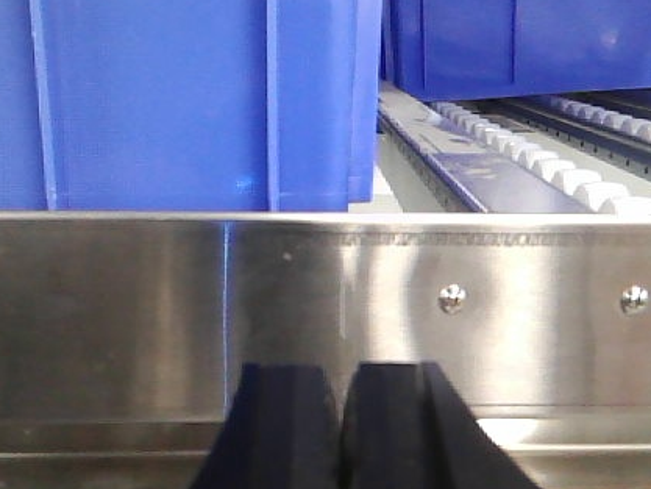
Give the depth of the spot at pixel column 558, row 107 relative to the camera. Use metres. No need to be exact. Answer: 0.79
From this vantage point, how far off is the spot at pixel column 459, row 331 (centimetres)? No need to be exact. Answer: 25
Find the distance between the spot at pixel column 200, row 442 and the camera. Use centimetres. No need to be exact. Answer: 25
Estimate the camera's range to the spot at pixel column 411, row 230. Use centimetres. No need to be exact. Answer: 23
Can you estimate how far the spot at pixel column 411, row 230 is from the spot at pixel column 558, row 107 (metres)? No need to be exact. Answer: 0.61
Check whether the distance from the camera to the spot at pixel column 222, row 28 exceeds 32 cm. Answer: No
